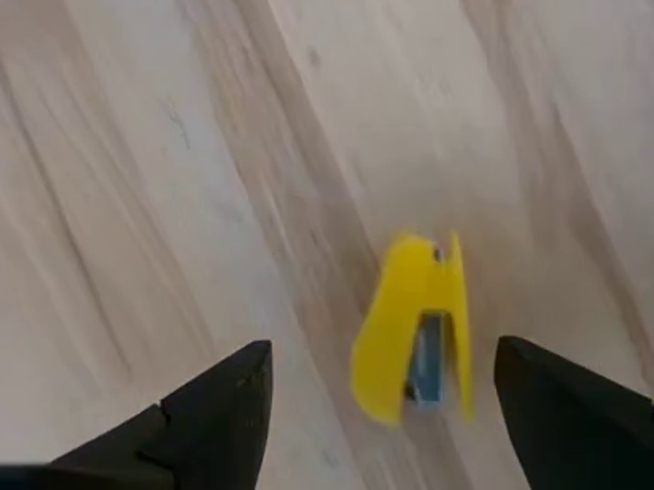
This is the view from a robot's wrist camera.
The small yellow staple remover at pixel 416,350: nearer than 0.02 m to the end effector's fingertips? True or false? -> True
